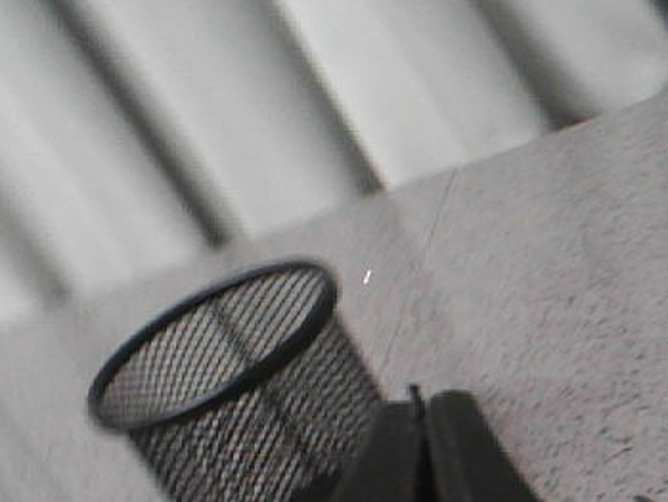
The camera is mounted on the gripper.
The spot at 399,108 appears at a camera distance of 25.6 in.
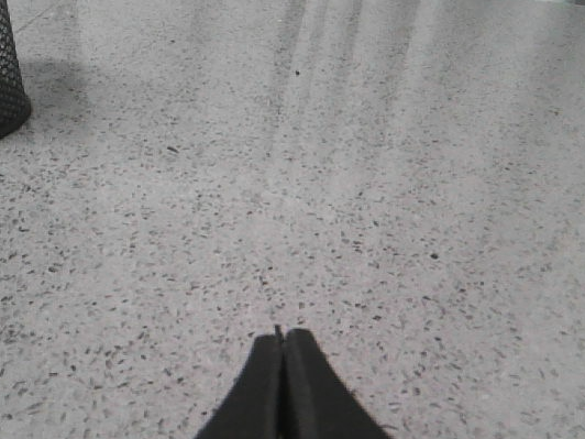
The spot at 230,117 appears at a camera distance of 11.2 in.
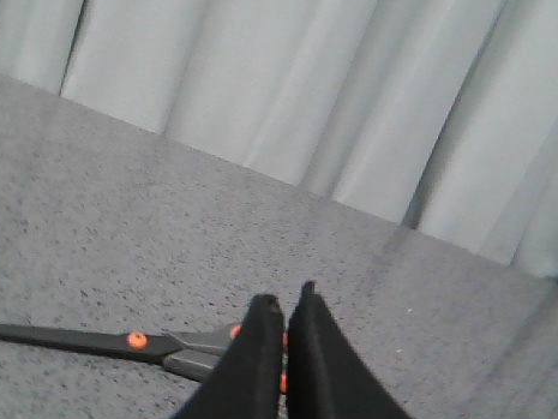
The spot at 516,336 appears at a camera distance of 21.4 in.
